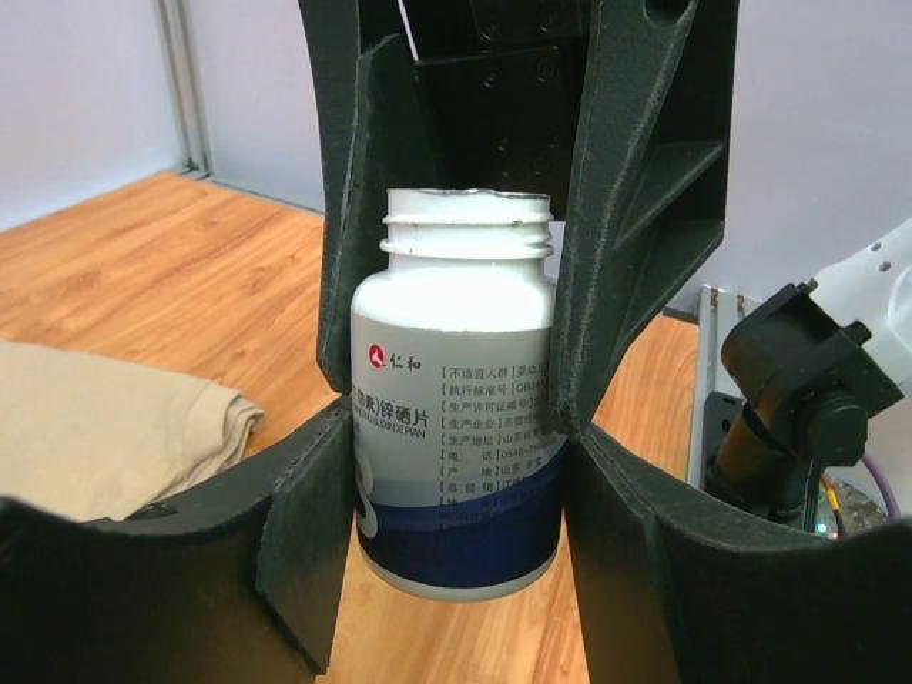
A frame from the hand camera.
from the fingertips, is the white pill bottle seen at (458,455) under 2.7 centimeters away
no
